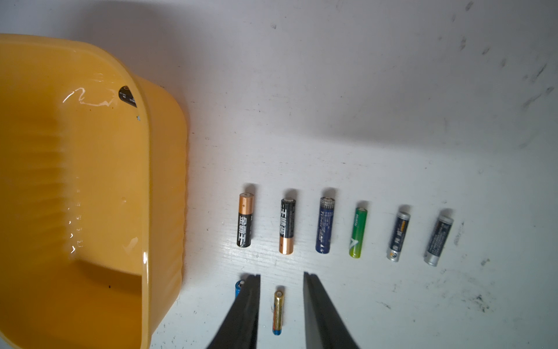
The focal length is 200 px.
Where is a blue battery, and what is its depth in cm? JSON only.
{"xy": [326, 201], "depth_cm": 17.2}
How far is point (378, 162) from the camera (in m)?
0.172
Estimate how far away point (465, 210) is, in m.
0.169
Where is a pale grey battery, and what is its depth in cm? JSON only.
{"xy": [440, 233], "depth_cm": 16.7}
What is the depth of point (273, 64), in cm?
17.1
